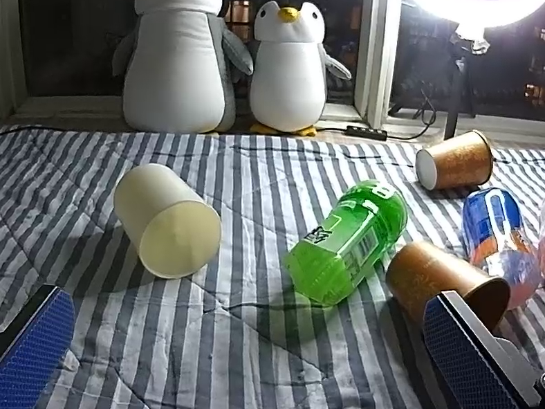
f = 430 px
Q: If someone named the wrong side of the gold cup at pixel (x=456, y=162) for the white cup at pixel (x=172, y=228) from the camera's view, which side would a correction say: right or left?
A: left
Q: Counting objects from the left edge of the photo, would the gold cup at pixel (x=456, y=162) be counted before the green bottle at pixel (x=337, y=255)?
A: no
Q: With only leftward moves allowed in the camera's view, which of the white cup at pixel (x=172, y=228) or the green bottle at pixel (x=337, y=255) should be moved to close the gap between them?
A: the green bottle
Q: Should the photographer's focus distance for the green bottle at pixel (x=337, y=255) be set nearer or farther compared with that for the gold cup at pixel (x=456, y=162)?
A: nearer
